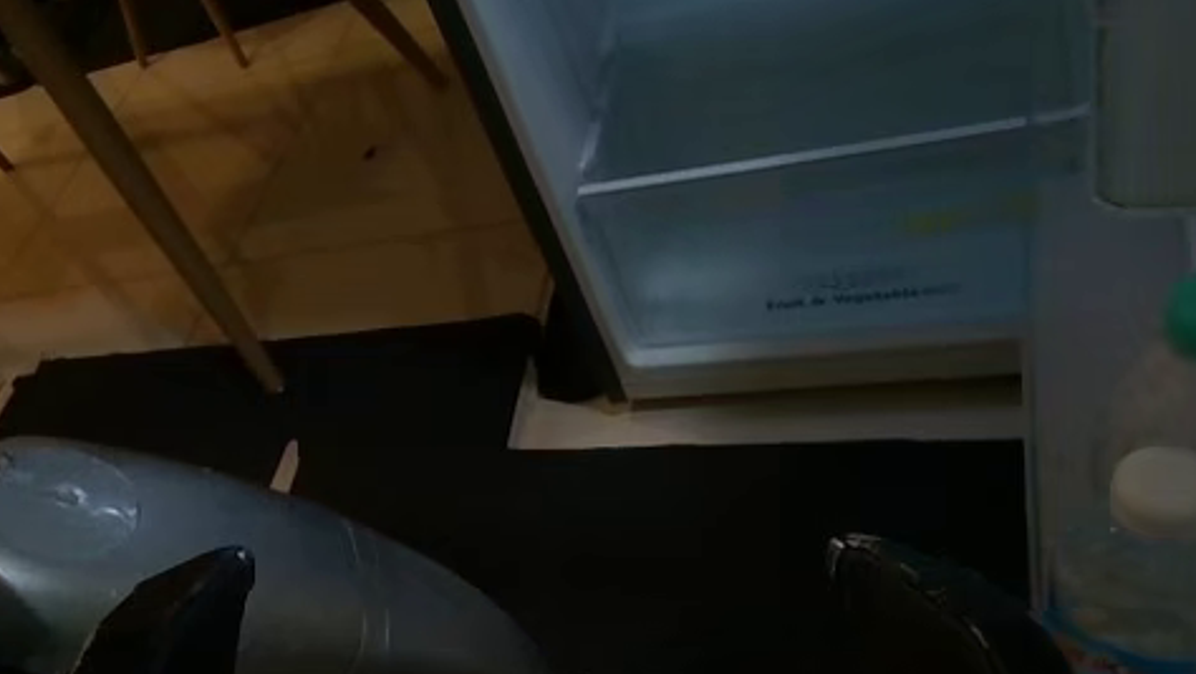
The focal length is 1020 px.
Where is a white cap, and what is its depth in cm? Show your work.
Position in the image: (1166, 485)
Opposite edges: (1168, 448), (1168, 538)
Size in the image = 538 − 448 = 90 px
Actual size ≈ 3.0 cm
Distance from the camera = focal length × actual size ÷ size in the image = 1020 × 3.0 ÷ 90 = 34.0 cm
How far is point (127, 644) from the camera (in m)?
0.09
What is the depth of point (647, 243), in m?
0.94
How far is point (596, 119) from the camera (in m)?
0.91
